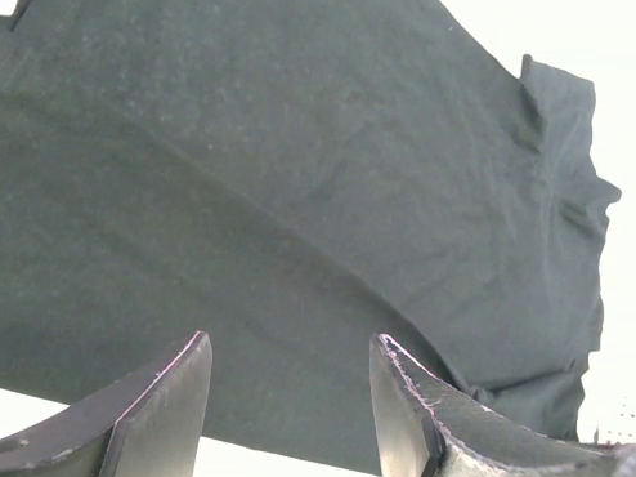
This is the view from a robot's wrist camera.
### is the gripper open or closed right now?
It's open, with a clear gap between the two fingers.

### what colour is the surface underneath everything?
White

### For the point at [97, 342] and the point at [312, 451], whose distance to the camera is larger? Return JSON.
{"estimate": "point at [312, 451]"}

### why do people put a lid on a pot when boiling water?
The lid traps heat and steam, so the water boils faster.

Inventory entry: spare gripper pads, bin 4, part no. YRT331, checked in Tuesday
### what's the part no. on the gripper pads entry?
The part number is YRT331.

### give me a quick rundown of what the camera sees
A large piece of dark fabric, possibly a garment, is spread over a white surface and fills most of the view. It has a long crease running diagonally and a bunched-up edge on the right. Two gripper fingers reach in from the bottom.

